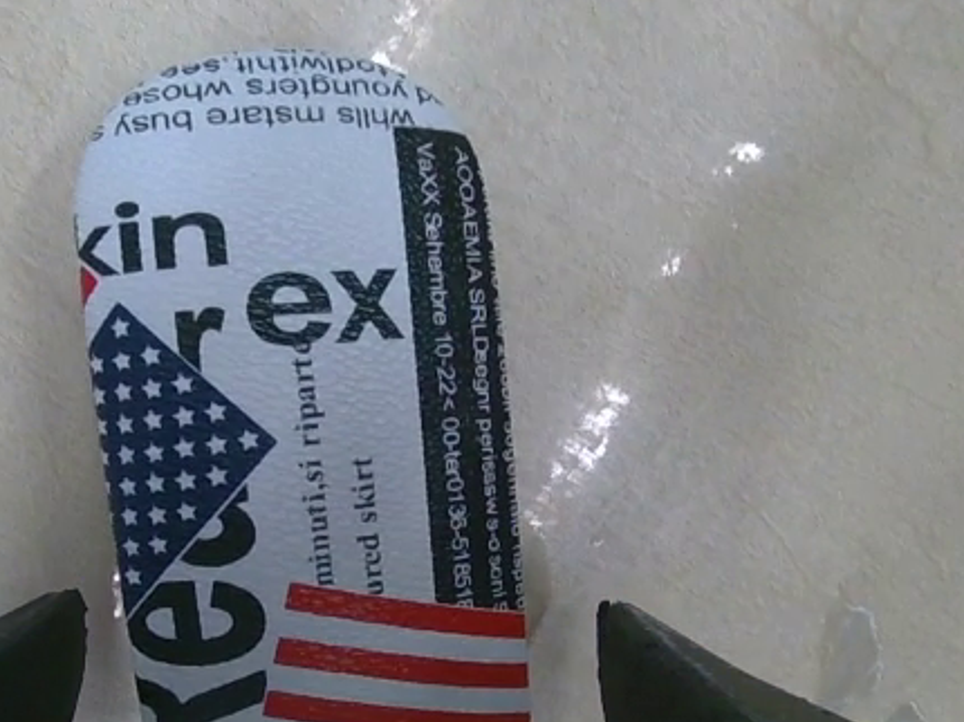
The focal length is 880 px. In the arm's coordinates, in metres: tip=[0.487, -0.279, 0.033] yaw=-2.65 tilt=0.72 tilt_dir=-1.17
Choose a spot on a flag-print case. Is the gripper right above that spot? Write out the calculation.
Flag-print case: pixel (290, 283)
Going straight down, the gripper lands at: (338, 615)
Gap right in the picture ≈ -0.007 m
Gap up in the picture ≈ 0.053 m
Picture right, in the arm's axes = (cos(yaw), sin(yaw)) = (cos(-2.65), sin(-2.65)) = (-0.882, -0.472)
Picture up, in the arm's axes = (-sin(yaw), cos(yaw)) = (0.472, -0.882)
Move = gap right × picture right + gap up × picture up = -0.007 × (-0.882, -0.472) + 0.053 × (0.472, -0.882) = (0.031, -0.043) m
New position = tip + move = (0.487, -0.279) + (0.031, -0.043) = (0.518, -0.322) m
Length of the move = √(0.031² + (-0.043)²) = 0.053 m
Lined up (within 0.02 m)? 0.053 ≥ 0.02, so no
